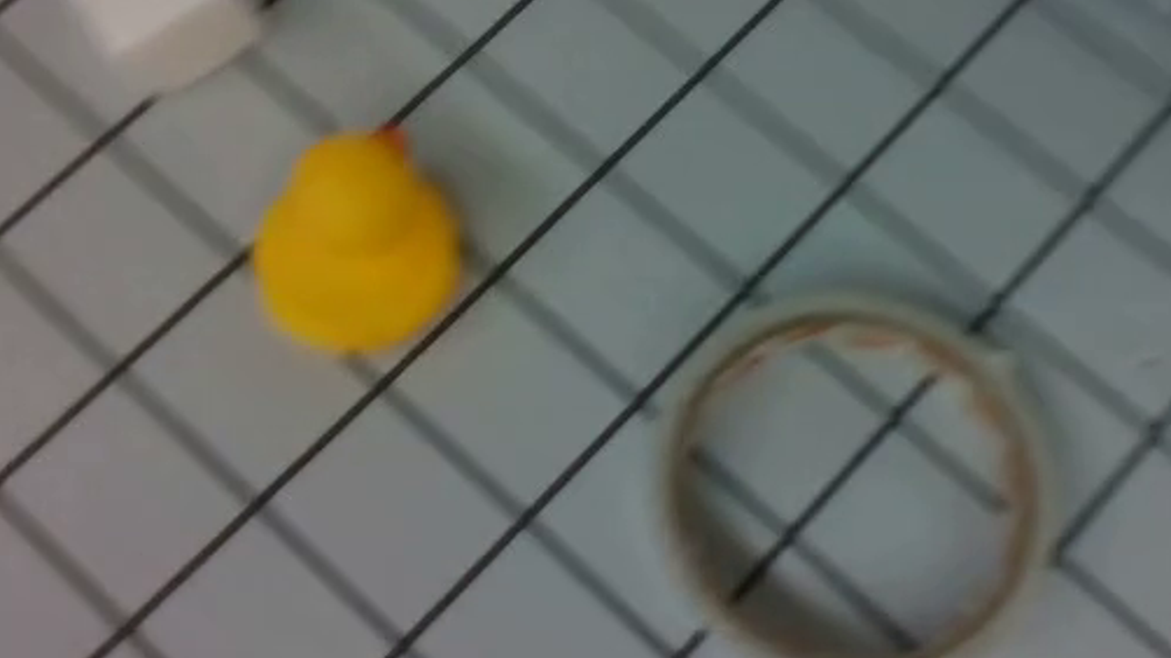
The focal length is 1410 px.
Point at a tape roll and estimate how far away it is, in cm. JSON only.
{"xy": [861, 320], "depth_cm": 36.5}
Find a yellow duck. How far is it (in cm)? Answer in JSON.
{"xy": [358, 243], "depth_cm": 33.6}
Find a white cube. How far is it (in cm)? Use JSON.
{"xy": [162, 5], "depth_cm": 36.8}
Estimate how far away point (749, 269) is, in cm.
37.9
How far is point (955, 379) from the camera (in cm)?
36.2
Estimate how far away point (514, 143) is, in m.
0.390
